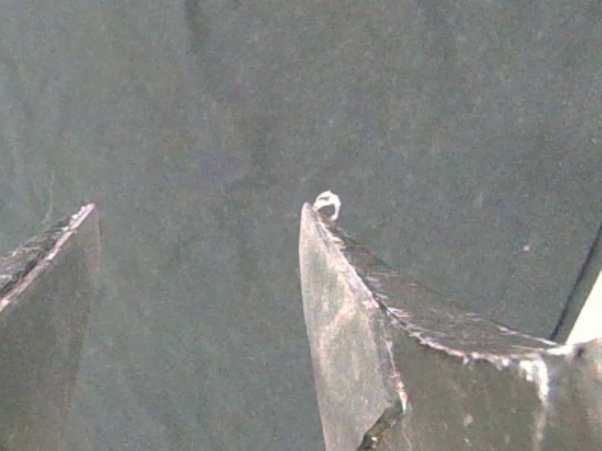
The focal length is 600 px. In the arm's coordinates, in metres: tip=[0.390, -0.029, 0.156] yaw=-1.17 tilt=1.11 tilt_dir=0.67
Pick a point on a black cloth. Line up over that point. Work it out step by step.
Black cloth: at (187, 11)
Where the gripper would land: (356, 232)
Error right in the picture ≈ -0.089 m
Error up in the picture ≈ 0.123 m
Picture right, in the arm's axes = (cos(yaw), sin(yaw)) = (cos(-1.17), sin(-1.17)) = (0.390, -0.921)
Picture up, in the arm's axes = (-sin(yaw), cos(yaw)) = (0.921, 0.390)
Move = error right × picture right + error up × picture up = -0.089 × (0.390, -0.921) + 0.123 × (0.921, 0.390) = (0.079, 0.130) m
New position = tip + move = (0.390, -0.029) + (0.079, 0.130) = (0.469, 0.101) m
Distance to move = √(0.079² + 0.130²) = 0.152 m
Lined up already (within 0.02 m)? 0.152 ≥ 0.02, so no
